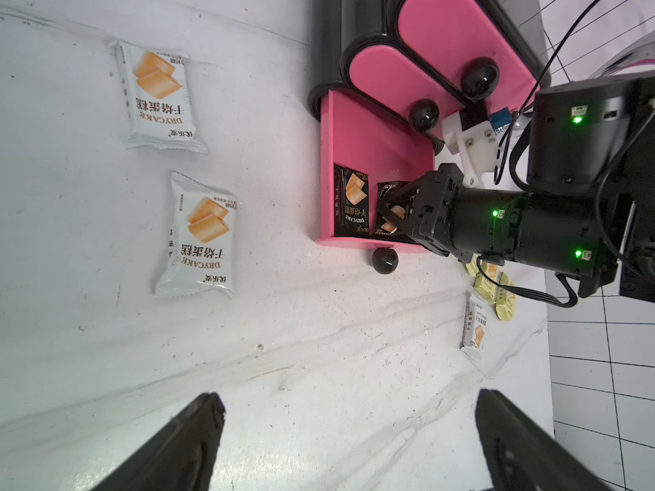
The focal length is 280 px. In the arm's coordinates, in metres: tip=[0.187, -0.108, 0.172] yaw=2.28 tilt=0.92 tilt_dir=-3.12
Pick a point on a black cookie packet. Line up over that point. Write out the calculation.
Black cookie packet: pixel (388, 200)
Spot straight below the gripper: (208, 347)
Gap right in the picture ~ 0.147 m
Gap up in the picture ~ 0.128 m
Picture right, in the arm's axes = (cos(yaw), sin(yaw)) = (cos(2.28), sin(2.28)) = (-0.651, 0.759)
Picture up, in the arm's axes = (-sin(yaw), cos(yaw)) = (-0.759, -0.651)
Move = gap right * picture right + gap up * picture up = 0.147 * (-0.651, 0.759) + 0.128 * (-0.759, -0.651) = (-0.193, 0.028) m
Target = tip + move = (0.187, -0.108) + (-0.193, 0.028) = (-0.006, -0.080) m
Distance to move = sqrt((-0.193)**2 + 0.028**2) = 0.195 m
Lined up to begin with (within 0.02 m)? 0.195 >= 0.02, so no
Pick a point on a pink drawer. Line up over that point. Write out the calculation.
Pink drawer: pixel (360, 141)
Spot straight below the gripper: (208, 347)
Gap right in the picture ~ 0.131 m
Gap up in the picture ~ 0.196 m
Picture right, in the arm's axes = (cos(yaw), sin(yaw)) = (cos(2.28), sin(2.28)) = (-0.651, 0.759)
Picture up, in the arm's axes = (-sin(yaw), cos(yaw)) = (-0.759, -0.651)
Move = gap right * picture right + gap up * picture up = 0.131 * (-0.651, 0.759) + 0.196 * (-0.759, -0.651) = (-0.234, -0.028) m
Target = tip + move = (0.187, -0.108) + (-0.234, -0.028) = (-0.047, -0.136) m
Distance to move = sqrt((-0.234)**2 + (-0.028)**2) = 0.236 m
Lined up to begin with (within 0.02 m)? 0.236 >= 0.02, so no
